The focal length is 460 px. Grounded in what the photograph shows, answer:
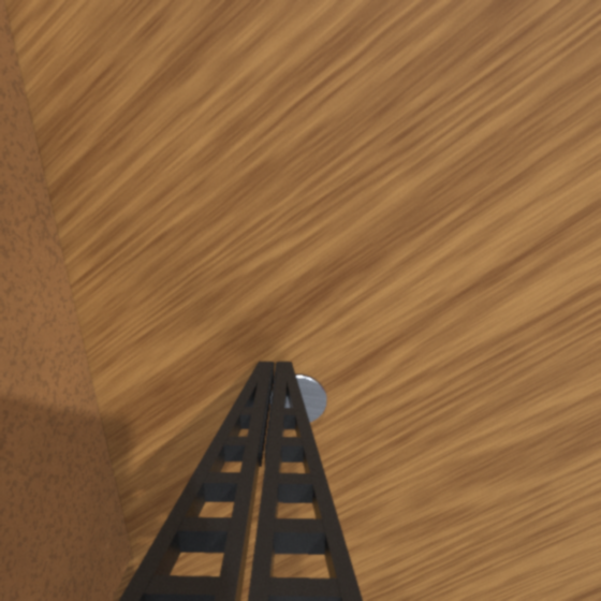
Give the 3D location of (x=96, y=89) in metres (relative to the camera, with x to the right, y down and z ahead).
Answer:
(-0.053, -0.055, 0.119)

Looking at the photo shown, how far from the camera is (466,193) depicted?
4.91 inches

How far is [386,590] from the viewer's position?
186mm

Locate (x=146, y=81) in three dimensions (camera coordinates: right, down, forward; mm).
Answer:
(-39, -56, 117)

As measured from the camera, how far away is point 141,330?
145 millimetres

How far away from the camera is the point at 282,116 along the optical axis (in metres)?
0.12

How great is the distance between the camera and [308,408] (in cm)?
15.1

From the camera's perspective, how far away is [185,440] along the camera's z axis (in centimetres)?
16.1

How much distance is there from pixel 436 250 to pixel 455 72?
46mm

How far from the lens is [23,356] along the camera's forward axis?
117 mm

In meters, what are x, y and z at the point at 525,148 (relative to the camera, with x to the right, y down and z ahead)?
(0.059, -0.040, 0.120)

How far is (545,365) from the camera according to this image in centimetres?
14.4

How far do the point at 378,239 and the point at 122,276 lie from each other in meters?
0.08

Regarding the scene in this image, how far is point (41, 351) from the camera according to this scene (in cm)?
12.5
